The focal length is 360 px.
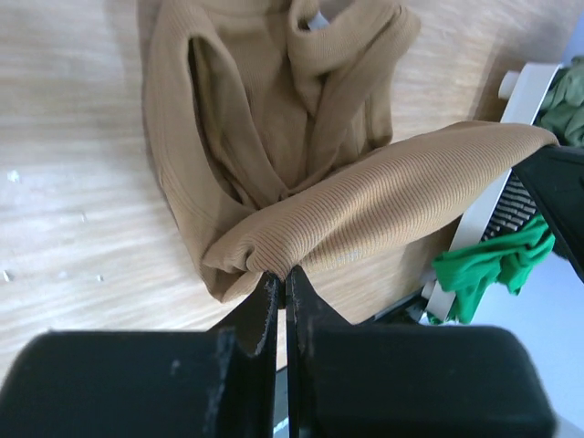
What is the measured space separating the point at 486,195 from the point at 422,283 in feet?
0.719

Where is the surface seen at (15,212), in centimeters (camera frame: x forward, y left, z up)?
(17.1, 13.4, 0.4)

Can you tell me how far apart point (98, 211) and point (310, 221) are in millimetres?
125

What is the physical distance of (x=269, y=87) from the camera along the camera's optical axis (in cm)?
23.2

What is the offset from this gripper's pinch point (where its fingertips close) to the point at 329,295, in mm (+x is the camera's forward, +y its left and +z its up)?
(266, -46, -68)

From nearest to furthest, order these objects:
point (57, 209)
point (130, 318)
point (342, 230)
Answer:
point (342, 230) < point (57, 209) < point (130, 318)

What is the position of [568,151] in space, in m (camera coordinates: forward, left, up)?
(0.178, -0.139, 0.035)

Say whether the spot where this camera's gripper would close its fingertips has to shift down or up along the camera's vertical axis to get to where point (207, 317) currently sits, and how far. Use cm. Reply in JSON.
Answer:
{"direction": "down", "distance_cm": 6.1}

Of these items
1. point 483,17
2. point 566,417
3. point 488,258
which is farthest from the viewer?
point 566,417

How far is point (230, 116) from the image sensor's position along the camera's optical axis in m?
0.213

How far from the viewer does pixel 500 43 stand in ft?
1.330

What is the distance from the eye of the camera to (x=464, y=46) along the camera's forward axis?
0.360 meters

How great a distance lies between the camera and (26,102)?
0.155 m

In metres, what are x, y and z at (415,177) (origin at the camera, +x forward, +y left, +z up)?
(0.162, -0.056, 0.020)

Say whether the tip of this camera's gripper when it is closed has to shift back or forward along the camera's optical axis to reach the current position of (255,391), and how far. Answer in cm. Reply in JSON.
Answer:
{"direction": "back", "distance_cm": 9.6}

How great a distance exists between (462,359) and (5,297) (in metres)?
0.228

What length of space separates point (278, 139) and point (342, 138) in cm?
4.9

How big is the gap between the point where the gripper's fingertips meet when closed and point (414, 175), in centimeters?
7.2

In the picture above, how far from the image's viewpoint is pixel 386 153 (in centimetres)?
17.7

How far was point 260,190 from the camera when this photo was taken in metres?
0.234

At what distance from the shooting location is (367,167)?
0.168 metres

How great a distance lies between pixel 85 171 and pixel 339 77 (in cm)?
16.7

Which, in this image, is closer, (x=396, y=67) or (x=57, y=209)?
(x=57, y=209)

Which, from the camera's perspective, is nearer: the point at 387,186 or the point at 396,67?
the point at 387,186

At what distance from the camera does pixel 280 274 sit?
124 millimetres

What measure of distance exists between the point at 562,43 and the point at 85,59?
2.120 ft
